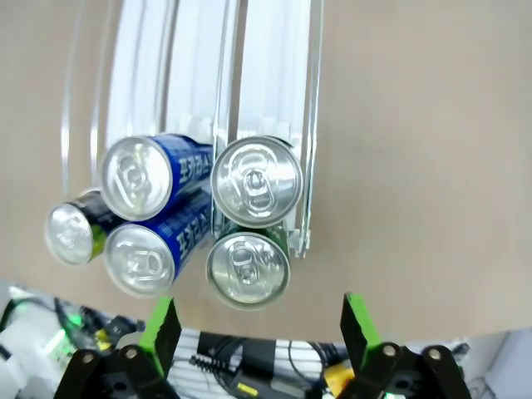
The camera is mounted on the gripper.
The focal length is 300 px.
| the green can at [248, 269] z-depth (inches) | 6.9 |
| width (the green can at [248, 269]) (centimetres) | 4.7 |
